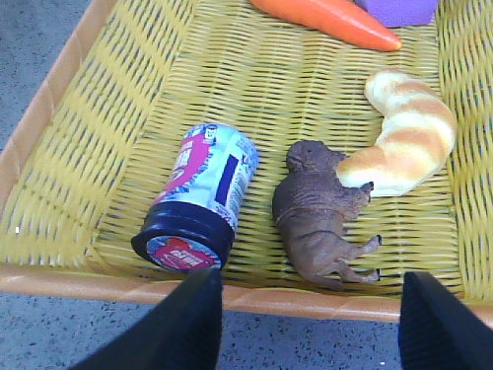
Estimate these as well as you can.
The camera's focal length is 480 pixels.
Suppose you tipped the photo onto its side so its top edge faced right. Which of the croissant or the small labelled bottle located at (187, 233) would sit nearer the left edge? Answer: The small labelled bottle.
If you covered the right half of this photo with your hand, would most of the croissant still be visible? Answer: No.
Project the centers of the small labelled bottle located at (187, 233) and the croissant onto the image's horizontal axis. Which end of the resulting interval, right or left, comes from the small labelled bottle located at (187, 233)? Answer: Left.
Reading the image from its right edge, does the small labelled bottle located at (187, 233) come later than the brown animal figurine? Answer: Yes.
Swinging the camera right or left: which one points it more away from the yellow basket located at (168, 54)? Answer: Right.
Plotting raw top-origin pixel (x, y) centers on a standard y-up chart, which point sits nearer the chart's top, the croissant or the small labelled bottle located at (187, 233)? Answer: The small labelled bottle.
